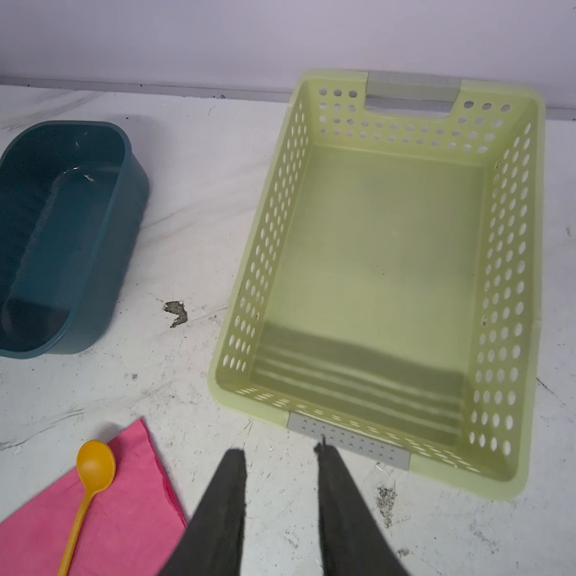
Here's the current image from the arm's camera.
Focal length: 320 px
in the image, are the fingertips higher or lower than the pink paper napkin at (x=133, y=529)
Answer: Higher.
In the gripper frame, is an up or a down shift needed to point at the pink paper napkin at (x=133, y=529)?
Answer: down
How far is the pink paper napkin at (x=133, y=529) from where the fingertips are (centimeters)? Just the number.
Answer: 27.9
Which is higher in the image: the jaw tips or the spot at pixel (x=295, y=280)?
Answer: The spot at pixel (x=295, y=280).
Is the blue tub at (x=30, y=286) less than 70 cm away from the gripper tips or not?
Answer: Yes.
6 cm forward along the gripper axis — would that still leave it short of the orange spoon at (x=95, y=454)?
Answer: Yes.
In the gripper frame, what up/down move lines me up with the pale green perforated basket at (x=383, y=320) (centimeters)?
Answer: down 8.4
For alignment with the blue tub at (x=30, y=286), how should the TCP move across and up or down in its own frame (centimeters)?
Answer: left 28.6 / down 9.3
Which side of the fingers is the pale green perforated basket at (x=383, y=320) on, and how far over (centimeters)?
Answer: right 10.4
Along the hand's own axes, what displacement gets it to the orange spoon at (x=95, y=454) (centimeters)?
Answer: left 16.5 / down 18.3 / forward 13.8
